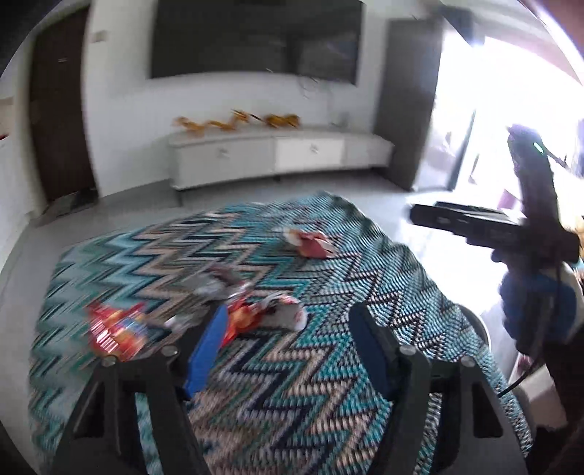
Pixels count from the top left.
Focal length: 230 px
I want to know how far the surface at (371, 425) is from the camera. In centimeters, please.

13.9 centimeters

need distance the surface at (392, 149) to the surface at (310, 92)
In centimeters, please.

92.9 centimeters

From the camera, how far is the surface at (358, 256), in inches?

12.3 inches

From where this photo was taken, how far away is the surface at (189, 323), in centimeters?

18.9 centimeters

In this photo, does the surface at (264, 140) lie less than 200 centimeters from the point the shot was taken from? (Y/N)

Y

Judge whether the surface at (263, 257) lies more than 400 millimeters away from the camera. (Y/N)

N

